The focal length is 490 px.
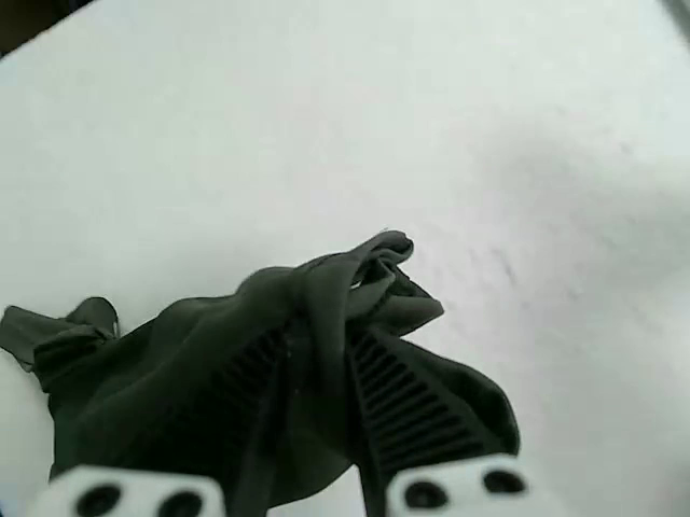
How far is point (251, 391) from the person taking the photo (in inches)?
3.94

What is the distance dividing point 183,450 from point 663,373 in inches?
11.83

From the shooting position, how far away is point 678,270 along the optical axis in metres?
0.292

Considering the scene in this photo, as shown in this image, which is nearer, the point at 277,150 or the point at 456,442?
the point at 456,442

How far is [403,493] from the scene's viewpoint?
0.241 feet

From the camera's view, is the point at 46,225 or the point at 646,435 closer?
the point at 646,435

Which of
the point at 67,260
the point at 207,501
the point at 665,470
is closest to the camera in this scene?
the point at 207,501

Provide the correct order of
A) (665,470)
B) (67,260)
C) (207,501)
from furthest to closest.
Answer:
(67,260) > (665,470) > (207,501)

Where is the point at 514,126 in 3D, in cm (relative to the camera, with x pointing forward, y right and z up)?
(31.4, 10.9, 8.4)

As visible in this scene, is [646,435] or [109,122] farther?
[109,122]

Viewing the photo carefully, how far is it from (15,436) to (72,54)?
0.954 feet

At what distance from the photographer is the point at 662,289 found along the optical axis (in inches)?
11.52

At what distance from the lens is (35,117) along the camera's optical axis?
1.243 feet

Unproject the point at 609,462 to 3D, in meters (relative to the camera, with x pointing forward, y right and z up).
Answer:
(0.290, 0.157, -0.122)

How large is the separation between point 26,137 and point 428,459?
415mm

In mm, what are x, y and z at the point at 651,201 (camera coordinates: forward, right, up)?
(297, 187, 34)

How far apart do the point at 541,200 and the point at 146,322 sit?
0.266 meters

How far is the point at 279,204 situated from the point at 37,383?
0.732 ft

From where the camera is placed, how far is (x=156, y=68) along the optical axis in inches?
14.28

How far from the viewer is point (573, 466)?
0.961 feet

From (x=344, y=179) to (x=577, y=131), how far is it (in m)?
0.150

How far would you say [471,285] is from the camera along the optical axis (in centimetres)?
31.2

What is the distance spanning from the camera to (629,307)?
29.5 cm
